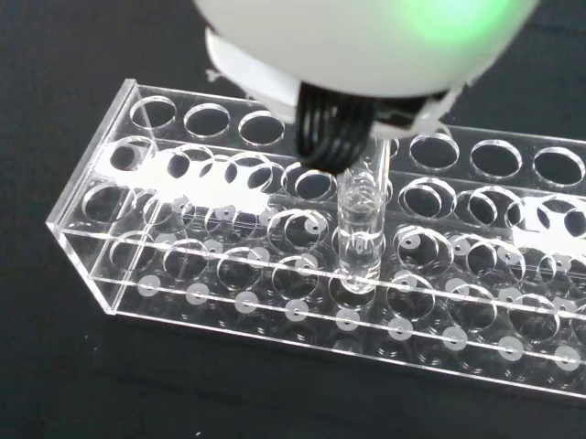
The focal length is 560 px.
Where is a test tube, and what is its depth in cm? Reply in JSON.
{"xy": [360, 240], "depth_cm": 20.1}
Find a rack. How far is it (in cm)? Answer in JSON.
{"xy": [301, 283], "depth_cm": 25.6}
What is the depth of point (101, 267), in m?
0.240
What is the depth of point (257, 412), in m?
0.238
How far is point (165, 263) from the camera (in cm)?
26.3
